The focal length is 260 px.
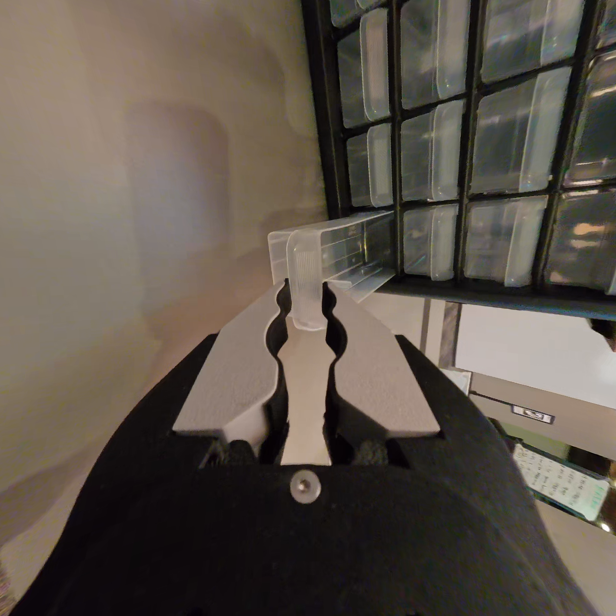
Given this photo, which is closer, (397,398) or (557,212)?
(397,398)

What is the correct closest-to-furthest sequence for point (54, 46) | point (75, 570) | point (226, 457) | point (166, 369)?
point (75, 570) → point (226, 457) → point (54, 46) → point (166, 369)

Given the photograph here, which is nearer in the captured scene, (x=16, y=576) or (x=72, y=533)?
(x=72, y=533)

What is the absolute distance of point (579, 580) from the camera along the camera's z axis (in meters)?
3.346

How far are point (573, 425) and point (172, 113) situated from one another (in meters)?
5.959

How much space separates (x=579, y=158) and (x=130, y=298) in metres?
0.247

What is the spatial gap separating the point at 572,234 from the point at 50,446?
291 millimetres

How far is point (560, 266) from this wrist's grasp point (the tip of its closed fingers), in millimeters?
156

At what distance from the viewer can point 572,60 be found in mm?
126

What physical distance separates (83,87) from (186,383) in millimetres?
130

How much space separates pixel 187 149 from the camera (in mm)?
140

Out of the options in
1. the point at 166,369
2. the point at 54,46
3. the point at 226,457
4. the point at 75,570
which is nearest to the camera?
the point at 75,570

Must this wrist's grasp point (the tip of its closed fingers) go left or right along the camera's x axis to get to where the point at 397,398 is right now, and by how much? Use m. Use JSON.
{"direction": "right", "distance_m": 0.024}

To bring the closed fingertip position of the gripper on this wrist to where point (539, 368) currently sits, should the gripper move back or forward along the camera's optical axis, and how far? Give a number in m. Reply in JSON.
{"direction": "forward", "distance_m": 3.595}

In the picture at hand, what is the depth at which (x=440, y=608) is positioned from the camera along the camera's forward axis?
1.45 inches

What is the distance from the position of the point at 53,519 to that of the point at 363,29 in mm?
316

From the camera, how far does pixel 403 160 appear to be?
0.191 metres

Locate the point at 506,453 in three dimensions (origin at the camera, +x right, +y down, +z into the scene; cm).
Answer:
(4.5, 3.3, 5.9)

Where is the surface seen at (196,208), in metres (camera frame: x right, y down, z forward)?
(-0.064, -0.057, 0.149)

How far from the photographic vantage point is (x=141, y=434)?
0.062 m

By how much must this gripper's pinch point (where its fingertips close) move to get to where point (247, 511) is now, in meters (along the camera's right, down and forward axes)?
(-0.011, 0.051, -0.107)

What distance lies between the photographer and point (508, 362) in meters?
3.995

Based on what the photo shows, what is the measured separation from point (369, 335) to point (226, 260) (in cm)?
11.4

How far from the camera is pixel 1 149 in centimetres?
9.3

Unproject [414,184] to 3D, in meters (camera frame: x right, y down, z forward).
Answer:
(0.079, -0.092, 0.192)

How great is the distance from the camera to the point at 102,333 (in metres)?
0.123
